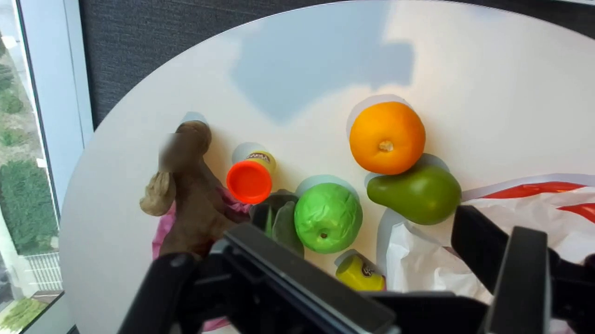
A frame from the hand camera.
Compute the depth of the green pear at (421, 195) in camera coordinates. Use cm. I'd say 35.0 cm.
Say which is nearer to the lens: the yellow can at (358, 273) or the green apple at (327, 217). Going with the green apple.
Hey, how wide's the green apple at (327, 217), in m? 0.078 m
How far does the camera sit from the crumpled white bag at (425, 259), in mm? Looks like 390 mm.
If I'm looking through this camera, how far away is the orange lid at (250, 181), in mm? 384 mm from the camera.
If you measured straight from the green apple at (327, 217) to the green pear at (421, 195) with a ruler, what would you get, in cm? 9.9 cm or so.
